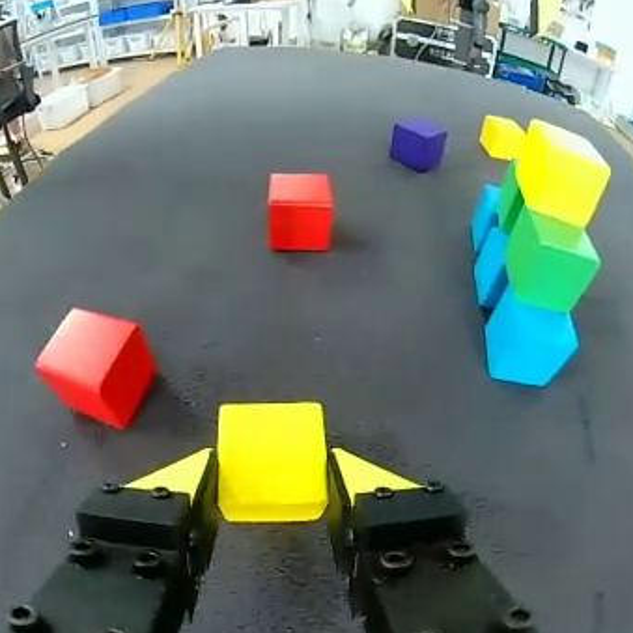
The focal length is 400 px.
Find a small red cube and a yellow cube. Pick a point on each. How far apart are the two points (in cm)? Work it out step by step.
Small red cube: pixel (98, 363), depth ≈ 11.8 cm
Yellow cube: pixel (271, 447), depth ≈ 10.5 cm
Gap in the image plane ≈ 6.1 cm
Depth gap = 11.8 - 10.5 = 1.3 cm
Straight-line distance = √(gap in the image plane² + depth gap²) = √(6.1² + 1.3²) = 6.2 cm
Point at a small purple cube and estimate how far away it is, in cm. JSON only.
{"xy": [417, 139], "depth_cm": 24.9}
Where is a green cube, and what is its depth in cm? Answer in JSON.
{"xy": [555, 260], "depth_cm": 12.0}
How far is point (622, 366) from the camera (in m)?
0.151
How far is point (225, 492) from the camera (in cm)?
9.6
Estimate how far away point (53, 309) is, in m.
0.174
